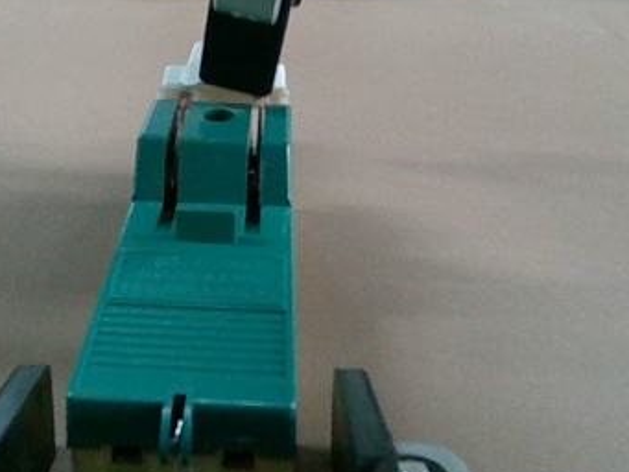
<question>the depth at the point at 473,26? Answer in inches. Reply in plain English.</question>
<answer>Close to 18.1 in.</answer>
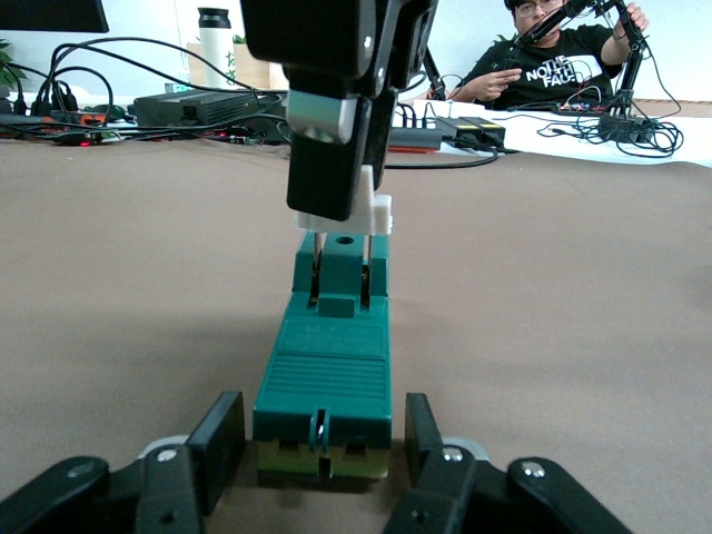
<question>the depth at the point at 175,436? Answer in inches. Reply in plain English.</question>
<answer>Close to 6.0 in.</answer>
